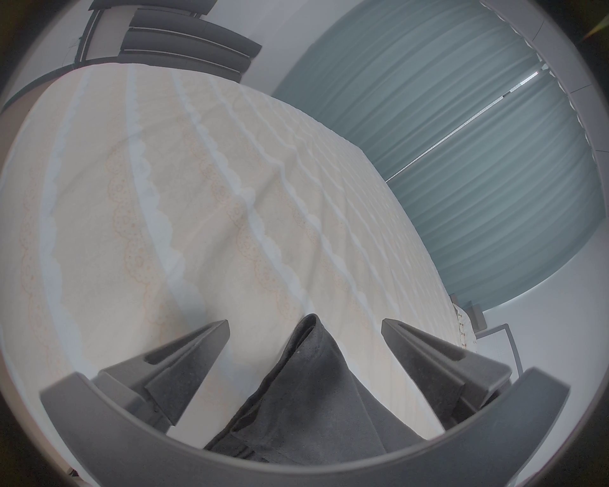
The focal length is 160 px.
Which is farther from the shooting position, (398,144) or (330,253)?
(398,144)

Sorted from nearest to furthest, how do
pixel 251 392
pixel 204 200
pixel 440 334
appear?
pixel 251 392
pixel 204 200
pixel 440 334

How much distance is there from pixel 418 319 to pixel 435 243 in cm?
133.2

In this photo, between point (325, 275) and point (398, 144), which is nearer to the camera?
point (325, 275)

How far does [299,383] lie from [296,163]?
0.883 feet

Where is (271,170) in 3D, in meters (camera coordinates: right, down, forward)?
(-0.040, -0.091, 0.192)

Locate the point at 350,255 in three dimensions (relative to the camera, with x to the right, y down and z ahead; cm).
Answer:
(6.5, 1.6, 22.4)

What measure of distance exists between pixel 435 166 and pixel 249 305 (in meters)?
1.617

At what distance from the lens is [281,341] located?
10.7 centimetres

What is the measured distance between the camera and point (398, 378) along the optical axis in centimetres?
17.2

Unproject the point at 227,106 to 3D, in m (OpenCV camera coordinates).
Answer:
(-0.123, -0.221, 0.201)

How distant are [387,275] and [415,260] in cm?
37.4

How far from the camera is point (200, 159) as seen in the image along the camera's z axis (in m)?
0.127

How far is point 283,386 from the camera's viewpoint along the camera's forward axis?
0.076 metres

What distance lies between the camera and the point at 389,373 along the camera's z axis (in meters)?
0.165

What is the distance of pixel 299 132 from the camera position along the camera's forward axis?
0.347 metres

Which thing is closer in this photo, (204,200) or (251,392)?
(251,392)

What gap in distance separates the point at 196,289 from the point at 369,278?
0.713 ft

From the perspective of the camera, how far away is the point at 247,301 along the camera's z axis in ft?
0.341

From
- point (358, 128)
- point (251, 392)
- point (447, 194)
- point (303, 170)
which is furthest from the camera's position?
point (358, 128)

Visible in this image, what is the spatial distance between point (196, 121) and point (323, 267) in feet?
0.736

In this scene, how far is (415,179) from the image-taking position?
1.182m

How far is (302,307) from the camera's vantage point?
13.3 cm
